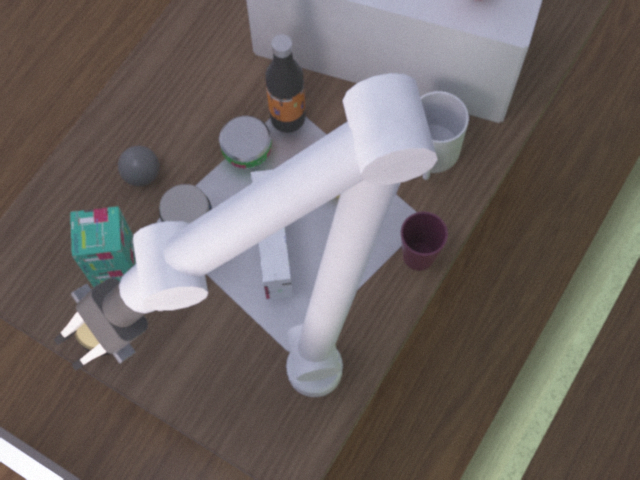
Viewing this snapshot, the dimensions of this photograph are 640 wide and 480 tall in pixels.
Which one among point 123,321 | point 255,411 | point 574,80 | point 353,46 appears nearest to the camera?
point 123,321

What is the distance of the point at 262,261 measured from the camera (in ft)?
4.97

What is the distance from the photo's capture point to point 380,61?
1.64m

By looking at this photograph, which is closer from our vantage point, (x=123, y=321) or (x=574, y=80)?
(x=123, y=321)

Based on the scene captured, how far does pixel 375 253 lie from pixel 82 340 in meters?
0.48

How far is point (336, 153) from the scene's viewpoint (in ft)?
2.76

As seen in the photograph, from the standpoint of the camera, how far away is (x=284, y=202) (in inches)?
34.70

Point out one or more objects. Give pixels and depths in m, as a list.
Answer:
- bottle (285, 87): 1.560 m
- ball (138, 166): 1.606 m

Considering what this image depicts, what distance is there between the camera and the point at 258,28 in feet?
5.48

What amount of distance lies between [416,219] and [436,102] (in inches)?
8.23

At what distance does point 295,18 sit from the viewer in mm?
1605

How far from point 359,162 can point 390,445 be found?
1.38 metres

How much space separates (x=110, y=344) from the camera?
1.10 m

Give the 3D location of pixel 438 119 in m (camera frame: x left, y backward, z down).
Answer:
(-0.197, -1.676, -0.201)

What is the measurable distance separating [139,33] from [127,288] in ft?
5.16

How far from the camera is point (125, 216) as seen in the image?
5.392 ft

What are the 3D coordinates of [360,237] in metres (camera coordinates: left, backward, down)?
(-0.040, -0.987, -0.002)

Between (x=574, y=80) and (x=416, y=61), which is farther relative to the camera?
(x=574, y=80)
